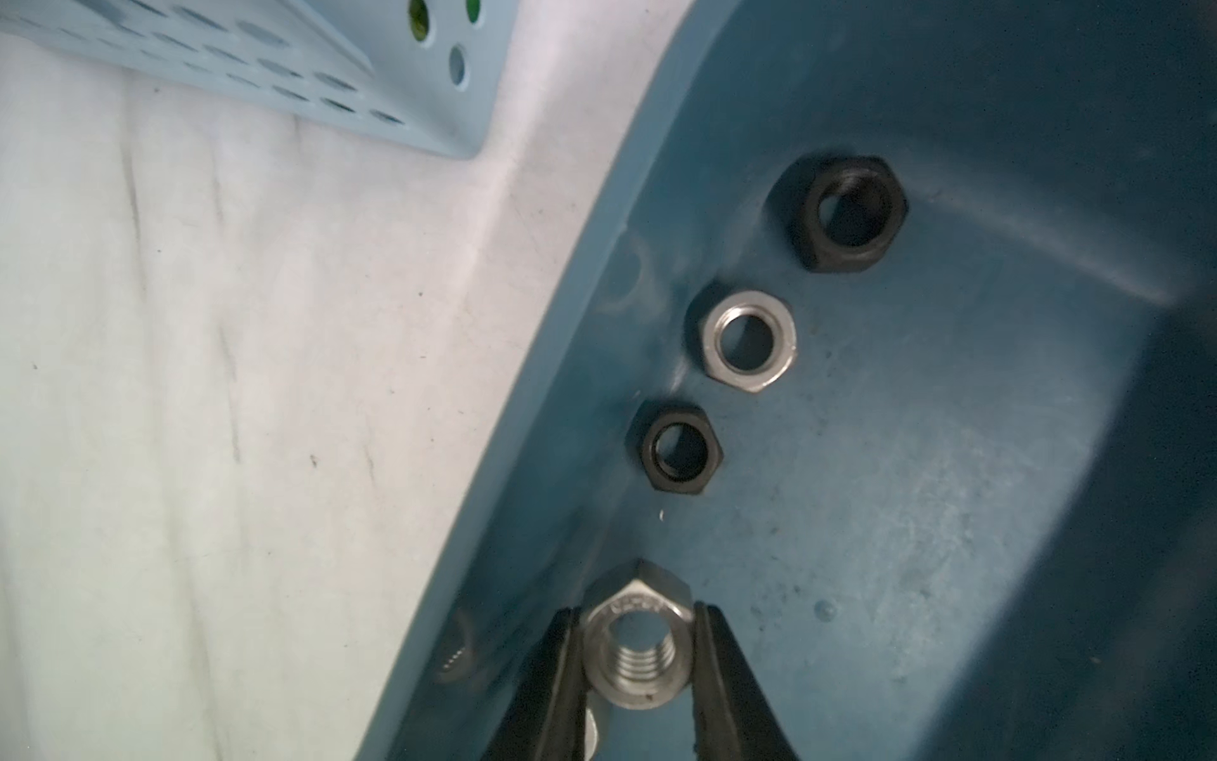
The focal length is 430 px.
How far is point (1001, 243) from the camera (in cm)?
10.4
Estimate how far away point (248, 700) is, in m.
0.147
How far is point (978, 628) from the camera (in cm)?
11.1
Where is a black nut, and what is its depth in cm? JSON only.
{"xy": [843, 244], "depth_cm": 10.8}
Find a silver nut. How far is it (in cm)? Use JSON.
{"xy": [639, 680], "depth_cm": 8.4}
